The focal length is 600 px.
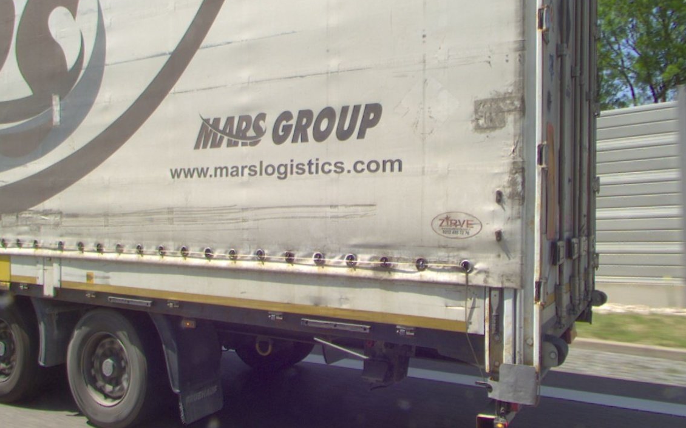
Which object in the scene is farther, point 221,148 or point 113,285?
point 113,285

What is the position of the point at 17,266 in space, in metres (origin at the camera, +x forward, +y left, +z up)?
(4.55, 2.58, -0.40)

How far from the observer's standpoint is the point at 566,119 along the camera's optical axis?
2.72 meters

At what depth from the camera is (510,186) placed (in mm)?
2837

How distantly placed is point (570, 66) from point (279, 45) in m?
1.57

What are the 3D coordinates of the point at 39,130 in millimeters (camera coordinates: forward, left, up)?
(4413, 2327, 620)

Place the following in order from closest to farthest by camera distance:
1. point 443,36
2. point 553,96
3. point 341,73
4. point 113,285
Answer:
point 553,96 → point 443,36 → point 341,73 → point 113,285

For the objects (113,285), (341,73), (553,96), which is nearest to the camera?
(553,96)

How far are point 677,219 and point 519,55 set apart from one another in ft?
23.5

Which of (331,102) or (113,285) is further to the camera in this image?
(113,285)

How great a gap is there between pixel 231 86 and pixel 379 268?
1.40 meters

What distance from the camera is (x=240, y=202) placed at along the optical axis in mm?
3536

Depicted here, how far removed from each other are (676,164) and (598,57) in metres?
7.00

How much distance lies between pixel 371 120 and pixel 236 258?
3.76 ft

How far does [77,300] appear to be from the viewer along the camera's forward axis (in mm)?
4239

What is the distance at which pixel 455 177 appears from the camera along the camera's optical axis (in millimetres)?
2967

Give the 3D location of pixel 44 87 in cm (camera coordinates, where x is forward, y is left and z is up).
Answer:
(441, 229, 93)

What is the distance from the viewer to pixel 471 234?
2.91 metres

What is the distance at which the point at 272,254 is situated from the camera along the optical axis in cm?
344

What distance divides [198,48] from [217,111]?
1.39ft

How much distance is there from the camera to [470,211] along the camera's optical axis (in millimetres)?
2922

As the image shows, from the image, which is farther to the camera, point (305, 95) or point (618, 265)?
point (305, 95)

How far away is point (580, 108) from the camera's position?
271 centimetres
